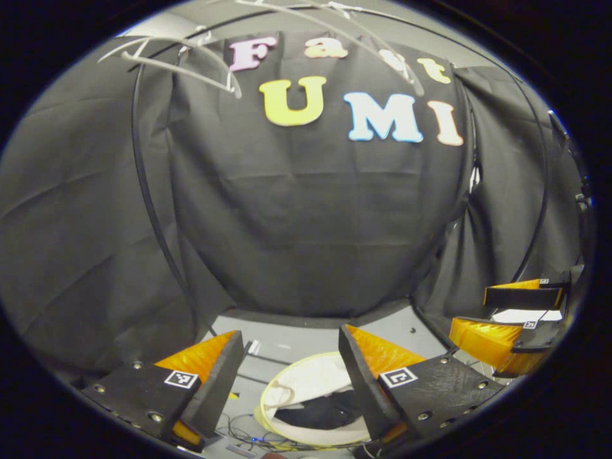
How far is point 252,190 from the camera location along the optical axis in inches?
31.90

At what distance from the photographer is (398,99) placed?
2.055 feet

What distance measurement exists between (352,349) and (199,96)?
3.658ft

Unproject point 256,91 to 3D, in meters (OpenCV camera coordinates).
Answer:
(-0.193, -0.677, 0.666)

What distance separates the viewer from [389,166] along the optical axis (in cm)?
72.7

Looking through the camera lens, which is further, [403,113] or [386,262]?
[386,262]

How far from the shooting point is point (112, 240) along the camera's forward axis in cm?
51.5

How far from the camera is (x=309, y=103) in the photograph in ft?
2.231

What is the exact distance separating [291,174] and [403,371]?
2.592ft

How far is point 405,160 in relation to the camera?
0.710 m

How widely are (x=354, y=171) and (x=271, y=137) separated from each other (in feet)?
1.196

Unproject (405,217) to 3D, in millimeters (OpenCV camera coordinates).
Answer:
(421, -60, 784)

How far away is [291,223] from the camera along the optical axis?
84.6 centimetres

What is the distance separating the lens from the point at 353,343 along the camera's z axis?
11.9cm

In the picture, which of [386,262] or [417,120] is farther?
[386,262]

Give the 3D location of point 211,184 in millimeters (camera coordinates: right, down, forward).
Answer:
(-415, -230, 813)

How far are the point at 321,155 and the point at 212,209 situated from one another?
1.790 feet

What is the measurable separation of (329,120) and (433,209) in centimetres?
59.6

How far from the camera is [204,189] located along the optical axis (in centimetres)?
82.0

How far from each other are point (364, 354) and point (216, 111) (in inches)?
39.67
